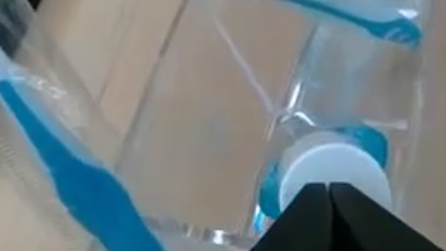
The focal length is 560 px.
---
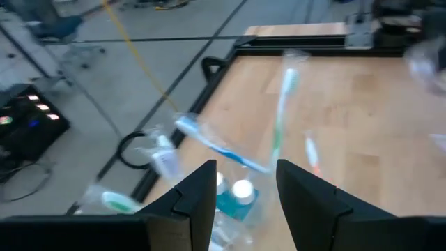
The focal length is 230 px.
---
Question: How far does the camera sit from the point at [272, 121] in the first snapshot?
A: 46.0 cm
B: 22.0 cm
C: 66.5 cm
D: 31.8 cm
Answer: B

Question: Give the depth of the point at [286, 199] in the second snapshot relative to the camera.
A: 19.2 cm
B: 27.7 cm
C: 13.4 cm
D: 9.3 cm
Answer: D

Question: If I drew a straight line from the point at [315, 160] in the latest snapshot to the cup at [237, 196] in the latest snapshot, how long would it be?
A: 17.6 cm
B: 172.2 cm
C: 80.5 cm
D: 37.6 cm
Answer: A

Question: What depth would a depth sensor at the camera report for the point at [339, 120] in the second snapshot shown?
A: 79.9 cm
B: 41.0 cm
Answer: B

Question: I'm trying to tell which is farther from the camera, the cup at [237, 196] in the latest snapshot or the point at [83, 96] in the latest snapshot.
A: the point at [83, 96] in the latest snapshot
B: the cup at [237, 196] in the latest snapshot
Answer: A

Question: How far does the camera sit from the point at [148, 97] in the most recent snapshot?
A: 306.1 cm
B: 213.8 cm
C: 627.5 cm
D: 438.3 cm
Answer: B

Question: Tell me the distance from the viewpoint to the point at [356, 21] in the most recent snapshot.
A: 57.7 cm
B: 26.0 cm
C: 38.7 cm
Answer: A

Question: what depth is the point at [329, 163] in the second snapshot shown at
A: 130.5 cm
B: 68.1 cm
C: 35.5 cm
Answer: C

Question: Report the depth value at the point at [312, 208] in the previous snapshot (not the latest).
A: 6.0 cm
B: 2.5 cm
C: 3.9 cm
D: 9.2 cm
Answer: D

